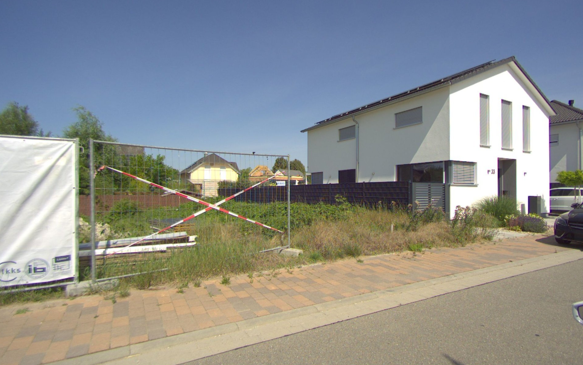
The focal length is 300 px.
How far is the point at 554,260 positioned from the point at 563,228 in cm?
237

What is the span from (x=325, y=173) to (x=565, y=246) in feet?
44.0

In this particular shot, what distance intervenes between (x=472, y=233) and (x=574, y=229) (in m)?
2.29

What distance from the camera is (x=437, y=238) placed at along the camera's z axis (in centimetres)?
770

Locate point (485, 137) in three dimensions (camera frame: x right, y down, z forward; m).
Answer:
(9.05, -2.00, 13.97)

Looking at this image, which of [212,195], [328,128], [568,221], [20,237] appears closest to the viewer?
[20,237]

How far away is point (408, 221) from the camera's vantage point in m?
8.29

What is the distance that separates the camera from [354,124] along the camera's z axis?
1745 cm

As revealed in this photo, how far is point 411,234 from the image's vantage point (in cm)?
731

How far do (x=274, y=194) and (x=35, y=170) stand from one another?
17323 millimetres

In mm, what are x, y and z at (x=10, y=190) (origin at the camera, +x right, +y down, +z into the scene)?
(-3274, 92, 3546)

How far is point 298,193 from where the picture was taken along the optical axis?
18212mm

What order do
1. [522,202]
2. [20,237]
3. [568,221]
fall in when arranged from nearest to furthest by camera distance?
[20,237] → [568,221] → [522,202]

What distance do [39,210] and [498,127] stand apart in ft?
56.9

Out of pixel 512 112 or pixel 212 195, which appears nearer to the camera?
pixel 512 112

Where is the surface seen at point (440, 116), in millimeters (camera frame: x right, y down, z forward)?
(6309, -2698, 12723)

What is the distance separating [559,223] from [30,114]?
42780mm

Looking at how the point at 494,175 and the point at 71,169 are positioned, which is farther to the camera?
the point at 494,175

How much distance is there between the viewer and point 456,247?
7111 millimetres

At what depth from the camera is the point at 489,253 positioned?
6660mm

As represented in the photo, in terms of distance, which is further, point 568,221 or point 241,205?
point 241,205

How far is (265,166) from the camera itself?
197 ft

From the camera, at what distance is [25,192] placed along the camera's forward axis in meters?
3.64
